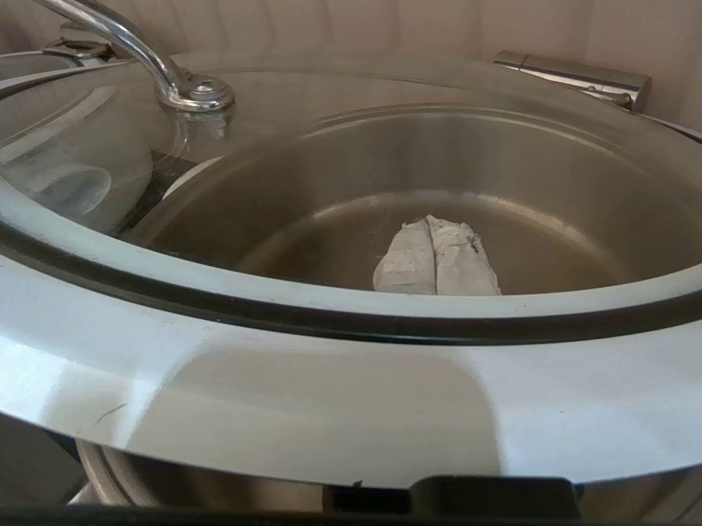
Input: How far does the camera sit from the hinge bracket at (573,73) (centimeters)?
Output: about 32.6 cm
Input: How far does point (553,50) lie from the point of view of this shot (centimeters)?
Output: about 33.0 cm
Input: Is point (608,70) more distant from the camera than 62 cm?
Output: no
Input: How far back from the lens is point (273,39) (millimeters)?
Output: about 490 mm
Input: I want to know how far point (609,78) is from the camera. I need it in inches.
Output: about 12.3 in
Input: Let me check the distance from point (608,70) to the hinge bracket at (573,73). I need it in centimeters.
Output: about 2.3 cm
